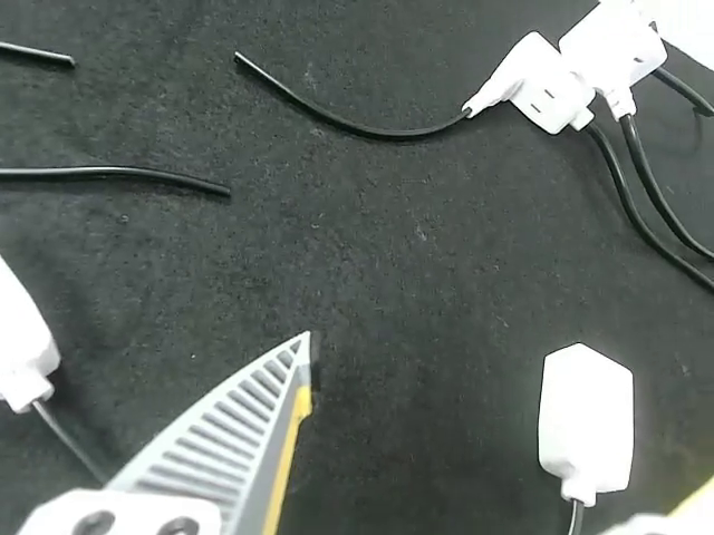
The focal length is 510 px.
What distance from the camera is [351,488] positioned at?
164 millimetres

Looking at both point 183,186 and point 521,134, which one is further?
point 521,134

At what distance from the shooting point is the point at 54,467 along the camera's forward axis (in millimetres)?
137

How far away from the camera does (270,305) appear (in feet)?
0.587

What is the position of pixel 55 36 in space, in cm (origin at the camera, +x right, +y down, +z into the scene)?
(-11.0, -8.7, 19.2)

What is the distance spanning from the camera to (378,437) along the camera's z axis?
174 mm

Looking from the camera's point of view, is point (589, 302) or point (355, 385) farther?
point (589, 302)

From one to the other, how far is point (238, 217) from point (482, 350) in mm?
110

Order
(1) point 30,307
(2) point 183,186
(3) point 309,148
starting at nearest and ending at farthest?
(1) point 30,307 → (2) point 183,186 → (3) point 309,148

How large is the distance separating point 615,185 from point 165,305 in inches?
9.77

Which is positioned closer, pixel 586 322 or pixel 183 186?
pixel 183 186

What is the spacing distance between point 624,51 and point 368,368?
205 mm

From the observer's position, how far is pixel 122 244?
0.169 meters

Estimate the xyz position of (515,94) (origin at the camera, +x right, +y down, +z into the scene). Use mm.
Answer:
(93, -92, 275)

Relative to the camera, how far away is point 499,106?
27.5 cm

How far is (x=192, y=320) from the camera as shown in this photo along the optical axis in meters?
0.167

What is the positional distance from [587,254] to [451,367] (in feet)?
0.352

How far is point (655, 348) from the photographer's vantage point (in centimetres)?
24.3

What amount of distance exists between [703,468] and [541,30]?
262mm

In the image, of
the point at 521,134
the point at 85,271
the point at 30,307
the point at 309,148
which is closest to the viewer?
the point at 30,307

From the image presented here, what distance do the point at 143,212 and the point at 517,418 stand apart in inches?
6.27

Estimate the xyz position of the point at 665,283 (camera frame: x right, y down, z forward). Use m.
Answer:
(0.168, 0.010, 0.266)

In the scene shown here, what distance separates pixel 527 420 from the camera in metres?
0.199
